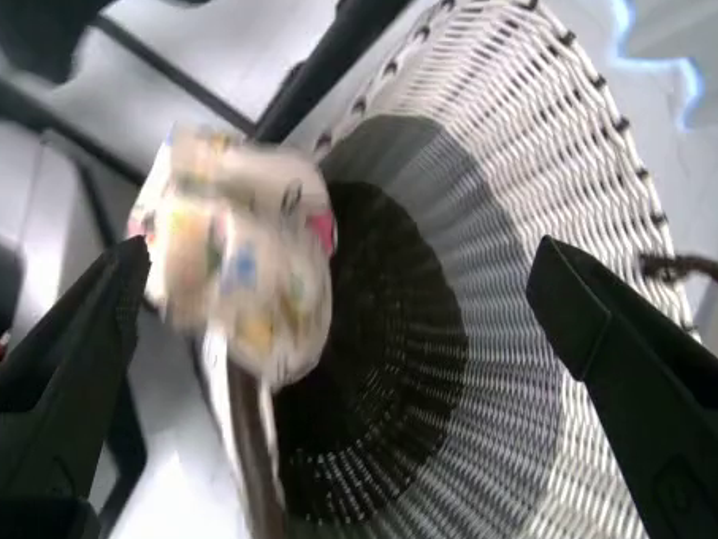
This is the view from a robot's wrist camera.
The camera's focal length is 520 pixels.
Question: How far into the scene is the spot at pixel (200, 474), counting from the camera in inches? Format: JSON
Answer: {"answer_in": 26}

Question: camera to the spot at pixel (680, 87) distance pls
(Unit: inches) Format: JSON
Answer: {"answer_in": 39}

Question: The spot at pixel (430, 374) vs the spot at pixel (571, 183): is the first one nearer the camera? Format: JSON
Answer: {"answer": false}

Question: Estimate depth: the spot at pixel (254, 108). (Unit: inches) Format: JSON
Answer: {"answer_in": 28}

